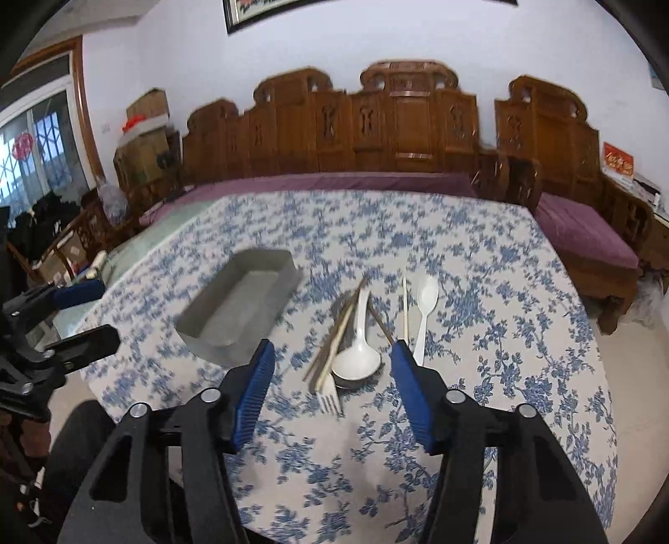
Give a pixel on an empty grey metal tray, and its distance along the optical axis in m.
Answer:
(238, 310), 0.406 m

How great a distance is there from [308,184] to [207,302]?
1.008m

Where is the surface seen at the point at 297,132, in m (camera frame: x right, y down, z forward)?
(-0.210, -0.893, 1.335)

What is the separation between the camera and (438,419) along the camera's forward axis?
2.72 inches

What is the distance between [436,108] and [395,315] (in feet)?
4.044

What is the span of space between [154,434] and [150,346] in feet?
1.324

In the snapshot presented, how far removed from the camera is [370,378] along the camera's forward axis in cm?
28.6

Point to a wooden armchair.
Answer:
(586, 234)

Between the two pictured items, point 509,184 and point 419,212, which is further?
point 509,184

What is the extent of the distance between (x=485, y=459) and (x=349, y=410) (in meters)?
0.162

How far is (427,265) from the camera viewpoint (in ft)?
1.429

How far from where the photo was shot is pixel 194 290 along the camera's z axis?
0.466 meters

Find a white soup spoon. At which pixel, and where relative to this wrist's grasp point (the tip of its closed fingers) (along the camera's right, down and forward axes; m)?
(356, 356), offset (0.026, 0.050, 0.165)

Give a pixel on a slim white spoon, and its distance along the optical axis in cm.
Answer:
[427,301], 35.7 cm

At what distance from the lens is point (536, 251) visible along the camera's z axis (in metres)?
0.424

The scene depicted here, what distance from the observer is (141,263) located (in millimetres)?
612

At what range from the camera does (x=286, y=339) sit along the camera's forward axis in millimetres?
350

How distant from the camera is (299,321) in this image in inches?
14.70

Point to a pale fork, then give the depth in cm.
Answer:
(330, 393), 25.6 cm

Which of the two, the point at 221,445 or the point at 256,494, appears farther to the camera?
the point at 256,494

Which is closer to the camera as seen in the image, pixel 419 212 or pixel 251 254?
pixel 251 254

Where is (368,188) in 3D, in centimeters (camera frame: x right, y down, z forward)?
(16.1, -41.5, 108.4)
